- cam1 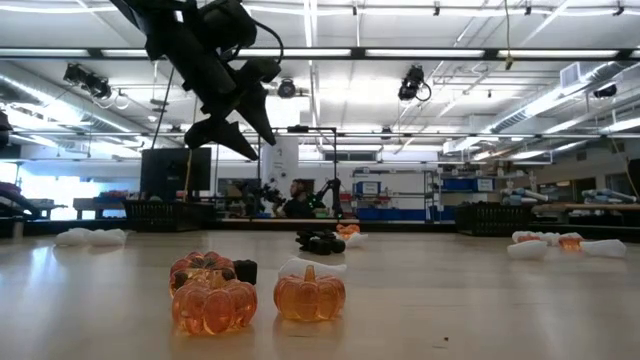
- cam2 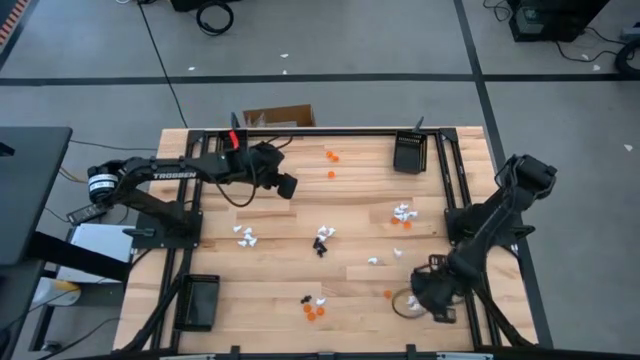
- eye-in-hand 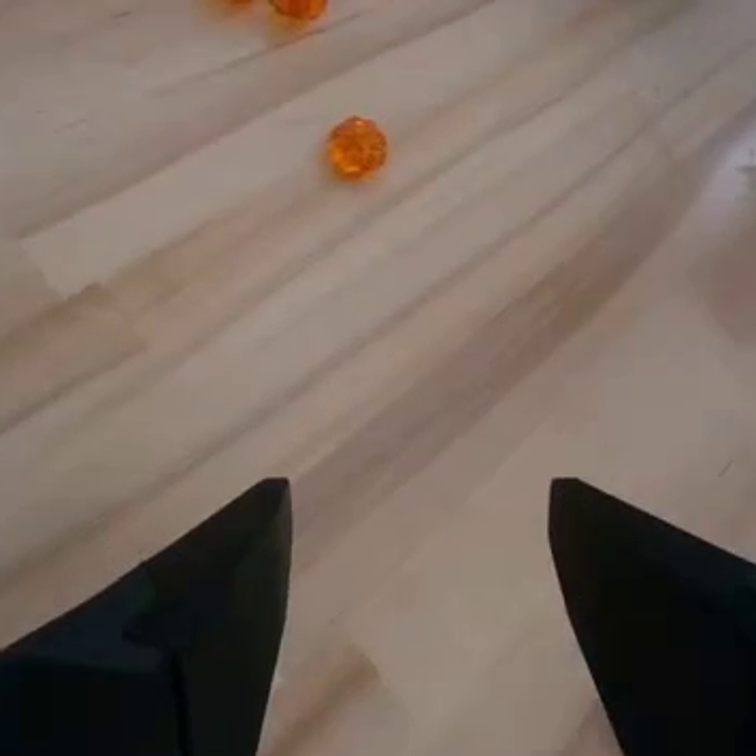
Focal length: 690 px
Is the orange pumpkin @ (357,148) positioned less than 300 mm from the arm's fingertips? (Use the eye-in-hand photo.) yes
